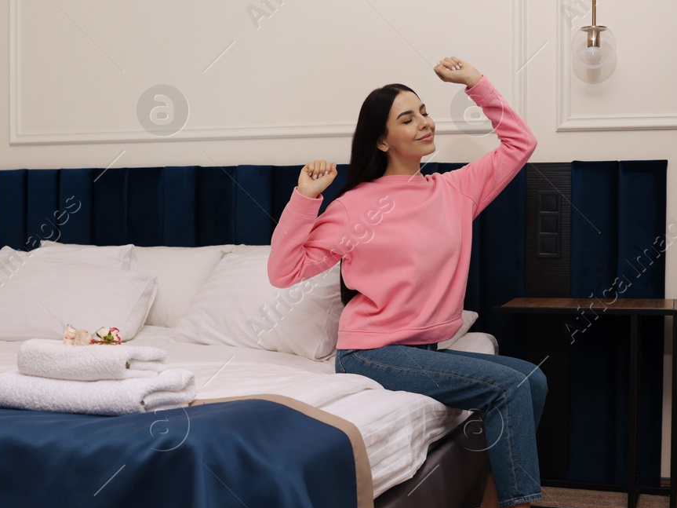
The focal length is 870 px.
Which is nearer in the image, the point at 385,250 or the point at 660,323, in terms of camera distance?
the point at 385,250

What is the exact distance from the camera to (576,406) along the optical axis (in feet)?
10.2

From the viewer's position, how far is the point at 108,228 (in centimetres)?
361

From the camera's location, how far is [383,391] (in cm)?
215

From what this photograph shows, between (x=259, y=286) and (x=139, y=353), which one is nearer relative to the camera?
(x=139, y=353)

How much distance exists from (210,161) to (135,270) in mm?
595

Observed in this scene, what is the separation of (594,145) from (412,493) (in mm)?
1675

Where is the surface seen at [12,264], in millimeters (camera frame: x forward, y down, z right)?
(3318, 39, -1247)

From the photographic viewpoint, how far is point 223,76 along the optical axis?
3.53m

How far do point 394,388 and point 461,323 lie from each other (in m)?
0.39

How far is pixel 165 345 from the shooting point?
278cm

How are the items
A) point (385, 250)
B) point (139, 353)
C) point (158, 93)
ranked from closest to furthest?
point (139, 353), point (385, 250), point (158, 93)

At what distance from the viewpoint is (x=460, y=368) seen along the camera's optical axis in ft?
7.28

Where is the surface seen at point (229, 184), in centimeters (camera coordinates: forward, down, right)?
(345, -27, -43)

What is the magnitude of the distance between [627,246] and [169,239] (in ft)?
5.76

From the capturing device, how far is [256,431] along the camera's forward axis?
1.51 m

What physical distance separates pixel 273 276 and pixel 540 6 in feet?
4.94

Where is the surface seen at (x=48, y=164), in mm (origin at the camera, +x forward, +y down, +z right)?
(3748, -385, -1253)

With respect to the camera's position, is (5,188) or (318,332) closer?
(318,332)

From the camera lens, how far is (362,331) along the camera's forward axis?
241 cm

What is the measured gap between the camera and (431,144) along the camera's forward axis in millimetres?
2588

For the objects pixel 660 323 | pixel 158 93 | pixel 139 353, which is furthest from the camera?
pixel 158 93

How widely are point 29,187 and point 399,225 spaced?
1928mm
